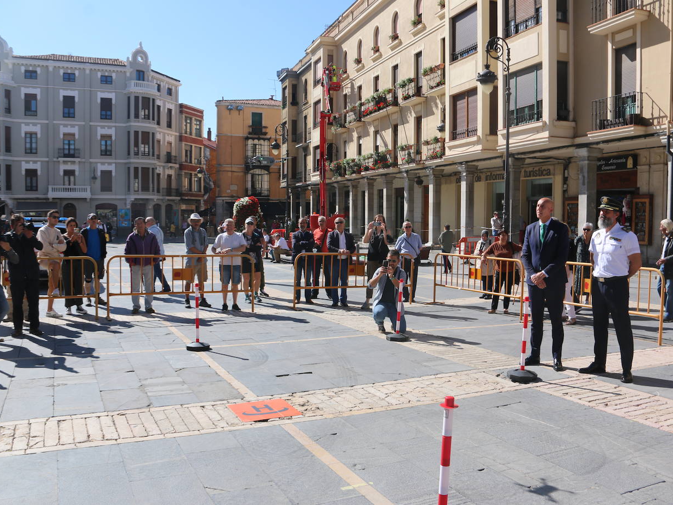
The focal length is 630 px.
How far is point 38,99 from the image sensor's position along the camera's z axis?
5875cm

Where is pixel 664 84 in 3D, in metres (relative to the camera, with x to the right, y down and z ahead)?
(9.88, -5.07, 18.82)

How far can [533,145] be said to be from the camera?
22.4 meters

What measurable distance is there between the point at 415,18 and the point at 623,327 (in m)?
28.2

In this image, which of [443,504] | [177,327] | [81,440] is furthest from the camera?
[177,327]

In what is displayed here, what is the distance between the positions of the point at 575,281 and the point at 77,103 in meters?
58.2

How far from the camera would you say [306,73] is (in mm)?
51974

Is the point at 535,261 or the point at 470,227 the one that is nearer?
the point at 535,261

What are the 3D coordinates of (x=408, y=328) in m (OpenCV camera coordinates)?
(1.22, 1.28, 10.58)

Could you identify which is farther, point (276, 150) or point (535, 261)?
point (276, 150)

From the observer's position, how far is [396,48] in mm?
34805

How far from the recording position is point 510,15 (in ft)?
76.7

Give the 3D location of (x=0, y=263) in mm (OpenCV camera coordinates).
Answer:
(-5162, 165, 9637)

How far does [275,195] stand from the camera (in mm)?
71203

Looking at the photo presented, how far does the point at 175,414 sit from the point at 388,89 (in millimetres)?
31271

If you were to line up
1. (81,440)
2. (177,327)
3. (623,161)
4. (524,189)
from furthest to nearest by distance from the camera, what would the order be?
(524,189)
(623,161)
(177,327)
(81,440)

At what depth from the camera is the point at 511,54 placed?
76.9ft

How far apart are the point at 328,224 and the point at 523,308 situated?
1747 cm

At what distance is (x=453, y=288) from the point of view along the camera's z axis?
13.6 meters

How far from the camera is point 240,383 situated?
7.06 meters

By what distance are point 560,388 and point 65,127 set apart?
6131cm

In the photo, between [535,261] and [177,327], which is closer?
[535,261]

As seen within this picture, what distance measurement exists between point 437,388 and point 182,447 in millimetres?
2979
